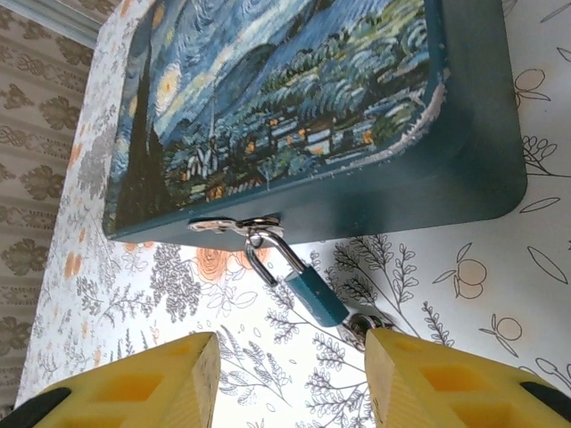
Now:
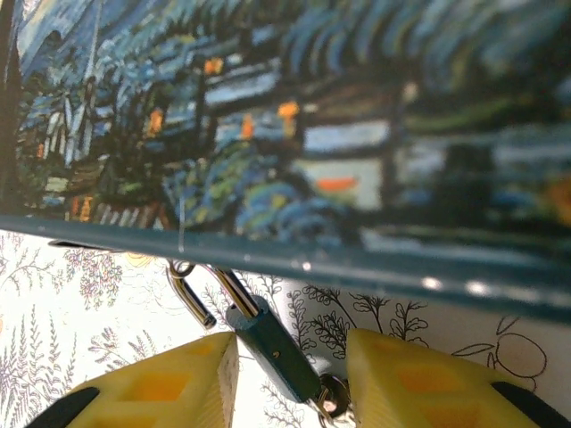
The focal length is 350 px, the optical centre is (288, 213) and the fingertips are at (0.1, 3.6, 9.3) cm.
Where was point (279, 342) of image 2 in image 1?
[319, 285]
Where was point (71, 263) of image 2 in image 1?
[158, 290]
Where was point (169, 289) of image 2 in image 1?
[239, 288]
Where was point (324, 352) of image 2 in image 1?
[353, 303]
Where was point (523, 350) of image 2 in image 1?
[472, 268]
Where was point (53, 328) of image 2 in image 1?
[146, 344]
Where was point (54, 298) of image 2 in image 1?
[145, 320]
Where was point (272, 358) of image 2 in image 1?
[315, 293]
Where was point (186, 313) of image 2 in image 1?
[253, 303]
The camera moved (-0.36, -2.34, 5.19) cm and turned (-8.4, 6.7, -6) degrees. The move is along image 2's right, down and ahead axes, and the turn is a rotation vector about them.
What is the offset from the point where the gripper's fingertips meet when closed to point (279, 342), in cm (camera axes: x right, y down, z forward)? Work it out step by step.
Same point in image 1: (319, 285)
Lens distortion: small
Without the rotation = (319, 285) rotated by (8.4, -6.7, 6) degrees = (273, 233)
Disparity in y = 233 - 342 = -109 px
Pixels from centre = 233 - 213 = 20 px
Depth = (focal length * move down - pixels from centre * move ahead) / disparity = (350 * (-2.34) - 20 * 5.19) / (-109) = (-819 - 103.8) / (-109) = -922.8 / (-109) = 8.5 cm
Right of the camera = (x - centre x) * depth / focal length = (279 - 288) * 8.5 / 350 = -0.2 cm
Down from the camera = (y - centre y) * depth / focal length = (342 - 213) * 8.5 / 350 = 3.1 cm
From the fingertips = (right, down, depth) - fingertips = (-0.2, 3.1, 8.5) - (0.1, 3.6, 9.3) = (-0.3, -0.5, -0.8) cm
Would closing now pinch that exact spot? yes
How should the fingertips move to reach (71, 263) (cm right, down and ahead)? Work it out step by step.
Same point in image 1: (158, 290)
Lens distortion: small
Without the rotation = (158, 290) rotated by (8.4, -6.7, 6) degrees = (107, 224)
Disparity in y = 224 - 263 = -39 px
Pixels from centre = 224 - 213 = 11 px
Depth = (focal length * move down - pixels from centre * move ahead) / disparity = (350 * (-2.34) - 11 * 5.19) / (-39) = (-819 - 57.09) / (-39) = -876.09 / (-39) = 22.5 cm
Right of the camera ~ -14.1 cm
Down from the camera ~ 3.2 cm
From the fingertips = (right, down, depth) - fingertips = (-14.1, 3.2, 22.5) - (0.1, 3.6, 9.3) = (-14.2, -0.4, 13.2) cm
Would closing now pinch that exact spot? no
